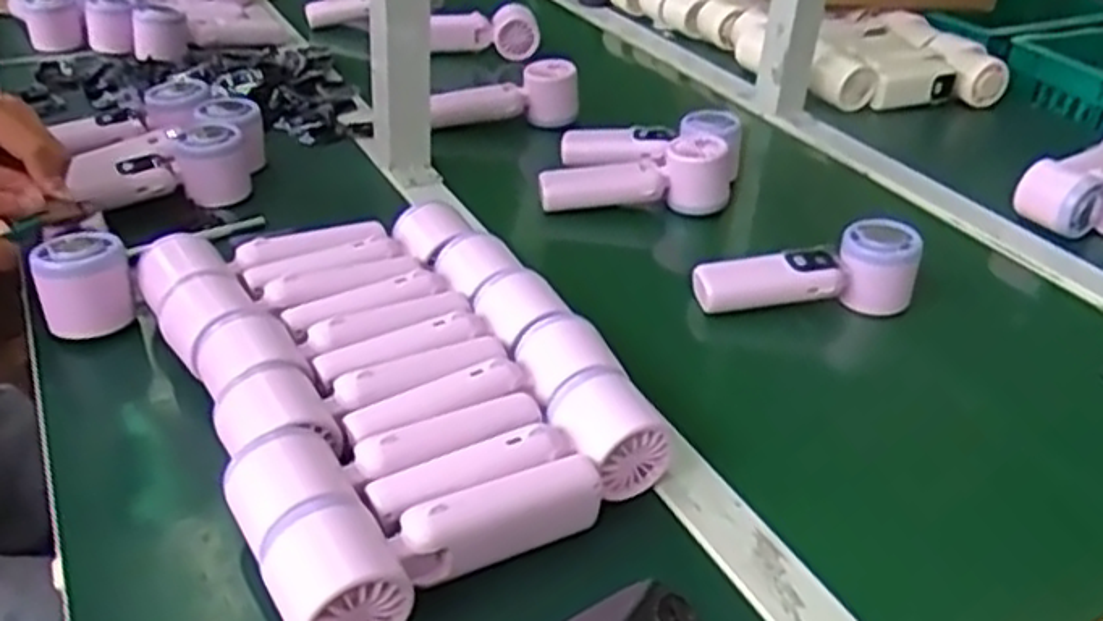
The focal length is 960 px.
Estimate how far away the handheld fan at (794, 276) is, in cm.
72.8
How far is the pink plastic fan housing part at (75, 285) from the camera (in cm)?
64.3
